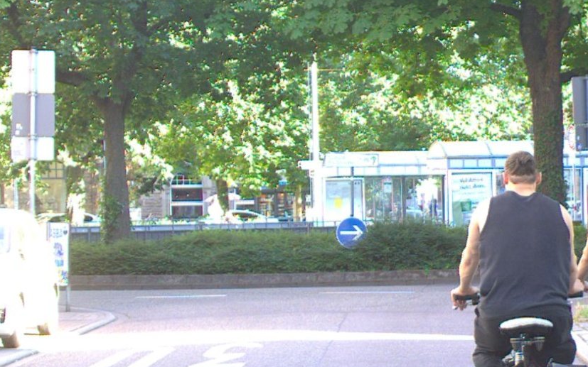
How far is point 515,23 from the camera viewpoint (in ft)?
153

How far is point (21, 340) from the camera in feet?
90.0

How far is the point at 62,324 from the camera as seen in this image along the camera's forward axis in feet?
92.5

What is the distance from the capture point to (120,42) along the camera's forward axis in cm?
5130

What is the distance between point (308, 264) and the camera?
45.7 meters

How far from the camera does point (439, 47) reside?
162ft
